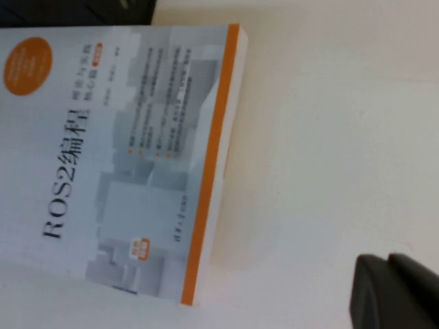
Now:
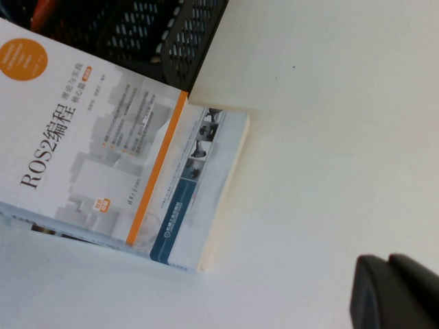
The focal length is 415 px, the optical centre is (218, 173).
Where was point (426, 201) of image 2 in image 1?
out of view
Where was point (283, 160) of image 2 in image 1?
[300, 110]
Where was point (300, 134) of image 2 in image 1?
[322, 62]
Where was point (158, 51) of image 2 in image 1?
out of view
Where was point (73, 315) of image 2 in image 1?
out of view
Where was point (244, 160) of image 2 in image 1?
[241, 117]
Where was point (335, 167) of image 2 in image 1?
[384, 111]
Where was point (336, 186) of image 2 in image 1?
[388, 144]
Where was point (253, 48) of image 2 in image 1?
out of view
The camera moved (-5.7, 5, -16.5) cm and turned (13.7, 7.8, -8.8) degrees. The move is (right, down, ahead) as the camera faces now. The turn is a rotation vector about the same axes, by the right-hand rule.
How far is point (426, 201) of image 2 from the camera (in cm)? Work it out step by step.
Same point in image 1: out of view, so can't triangulate
Estimated depth ≈ 43.8 cm
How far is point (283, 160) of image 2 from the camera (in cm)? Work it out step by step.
Same point in image 1: (300, 110)
Lens distortion: small
Corrected for the turn = (300, 110) rotated by (-13.7, -7.8, 8.8) degrees = (243, 218)
Shift in y = 218 − 160 = 58 px
Pixels from centre = 218 − 173 = 45 px
Depth = (focal length × move down − pixels from centre × move ahead) ÷ shift = (415 × 5 − 45 × (-16.5)) ÷ 58 = (2075 − (-742.5)) ÷ 58 = 2817.5 ÷ 58 = 48.6 cm
